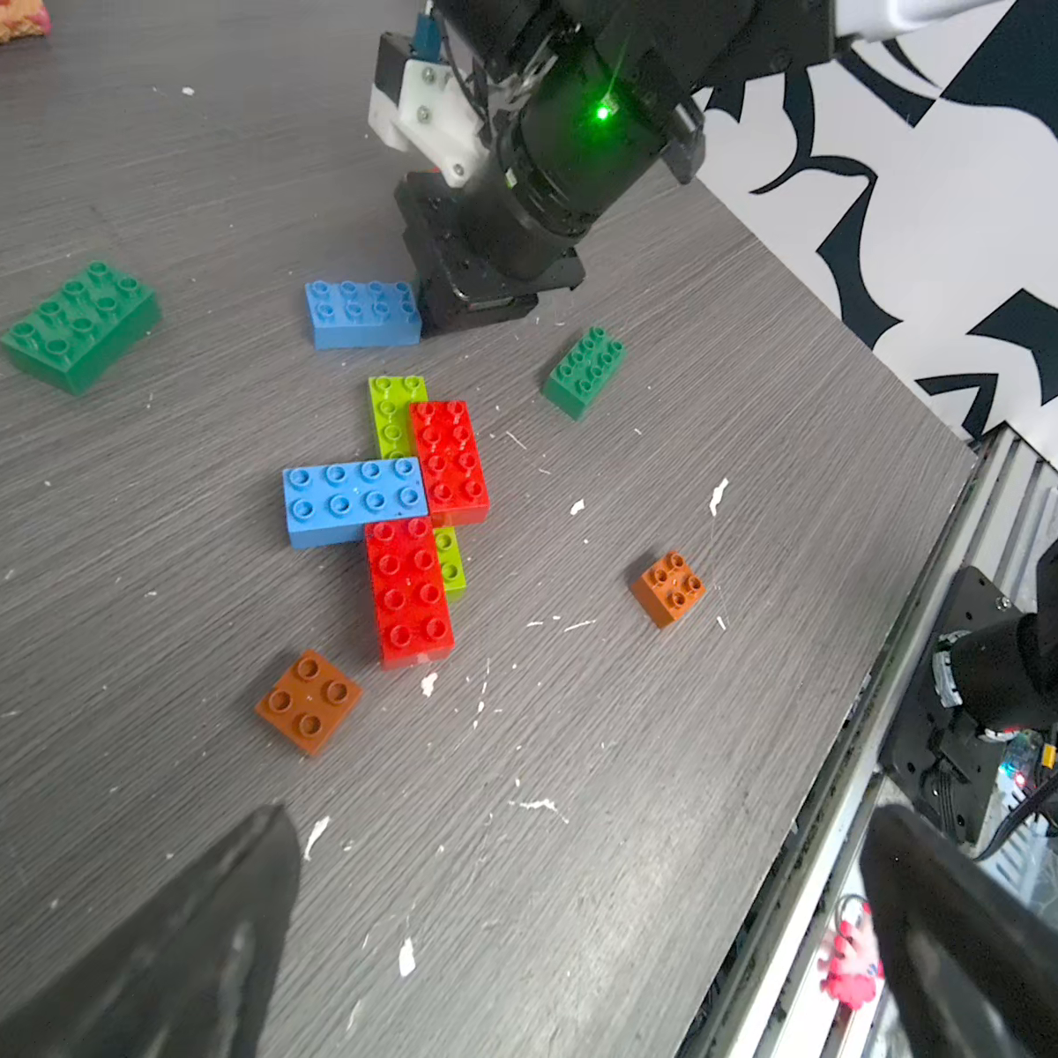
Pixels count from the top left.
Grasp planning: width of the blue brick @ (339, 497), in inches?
1.4 inches
